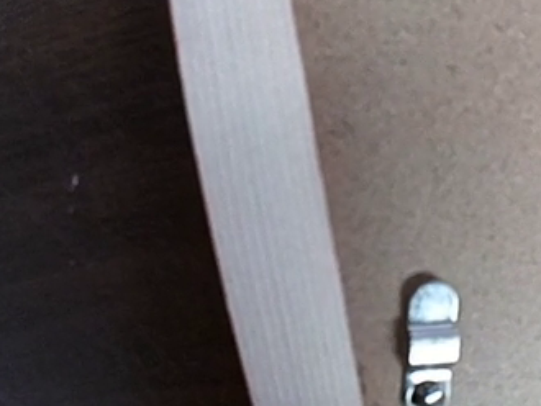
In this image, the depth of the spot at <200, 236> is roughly 8.8 centimetres.
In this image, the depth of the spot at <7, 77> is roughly 8.5 centimetres.
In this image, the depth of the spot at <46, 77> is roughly 8.5 centimetres.
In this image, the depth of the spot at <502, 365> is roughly 8.7 centimetres.
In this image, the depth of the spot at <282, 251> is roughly 7.8 centimetres.
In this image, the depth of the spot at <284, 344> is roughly 7.9 centimetres.
